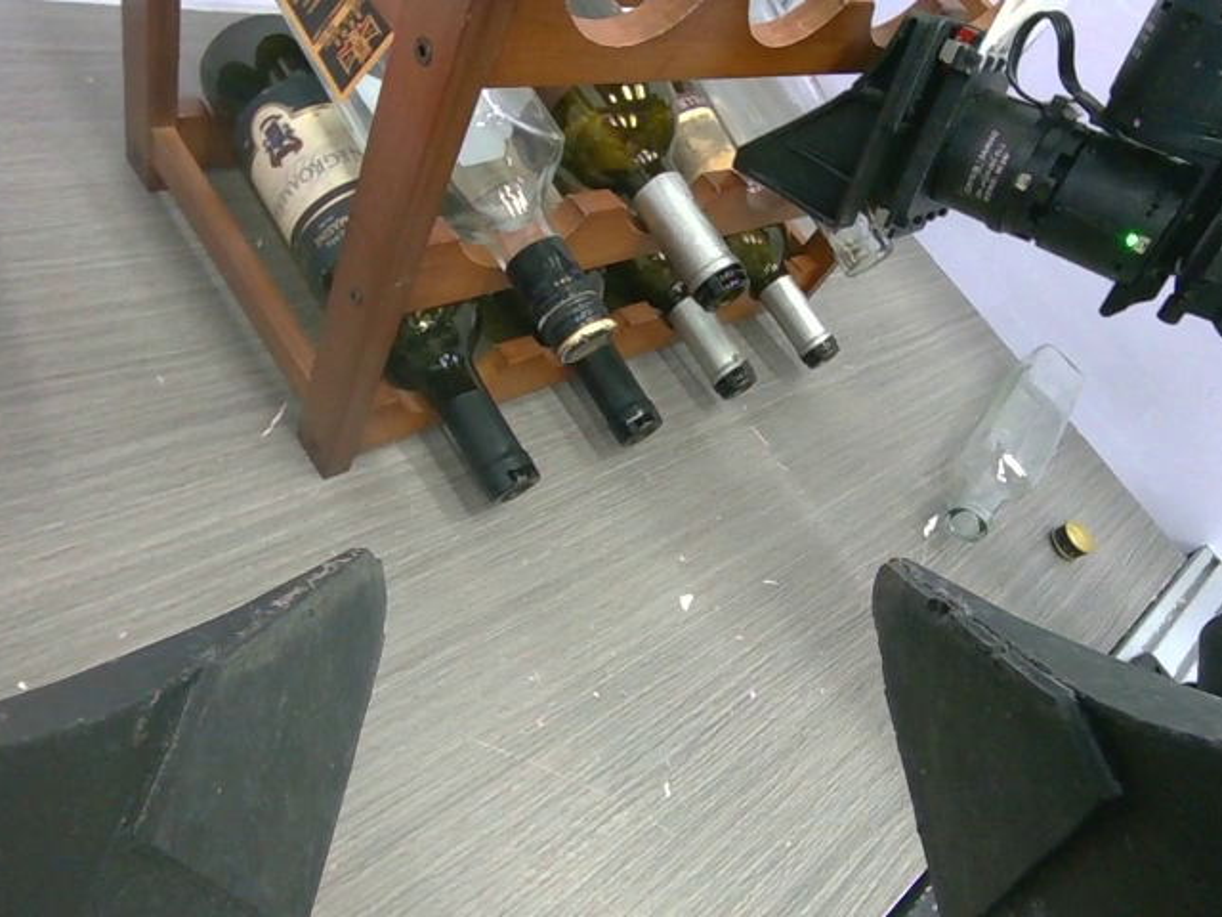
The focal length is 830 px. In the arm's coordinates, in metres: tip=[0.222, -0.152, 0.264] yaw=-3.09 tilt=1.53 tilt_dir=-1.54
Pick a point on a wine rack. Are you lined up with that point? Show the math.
Wine rack: pixel (474, 46)
Where the gripper would land if it went straight down: (365, 853)
Error right in the picture ≈ -0.045 m (measured parallel to the ground, though from here the point appears right of the landing spot)
Error up in the picture ≈ 0.168 m
Picture right, in the arm's axes = (cos(yaw), sin(yaw)) = (cos(-3.09), sin(-3.09)) = (-0.999, -0.052)
Picture up, in the arm's axes = (-sin(yaw), cos(yaw)) = (0.052, -0.999)
Move = error right × picture right + error up × picture up = -0.045 × (-0.999, -0.052) + 0.168 × (0.052, -0.999) = (0.054, -0.165) m
New position = tip + move = (0.222, -0.152) + (0.054, -0.165) = (0.276, -0.317) m
Length of the move = √(0.054² + (-0.165)²) = 0.174 m
Lined up (within 0.02 m)? 0.174 ≥ 0.02, so no
